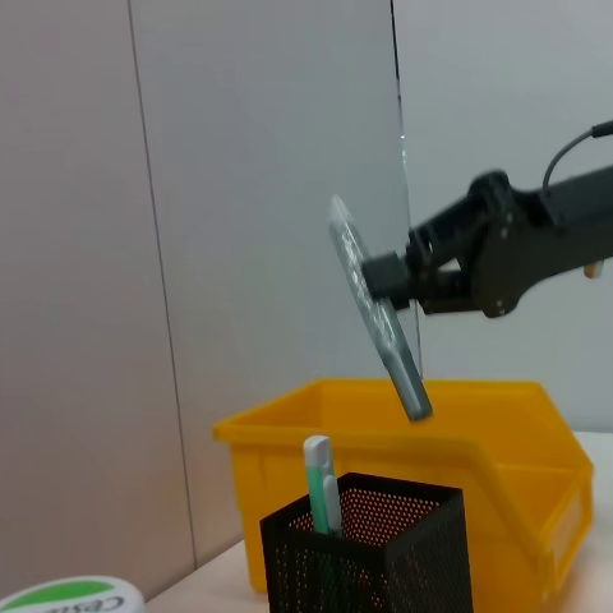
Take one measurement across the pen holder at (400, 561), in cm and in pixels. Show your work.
Physical span: about 9.7 cm
Edge pixels: (263, 543), (466, 543)
Span in the image = 466 - 263 = 203 px
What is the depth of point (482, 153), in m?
0.851
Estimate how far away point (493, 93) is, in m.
0.836
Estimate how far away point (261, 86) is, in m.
0.663
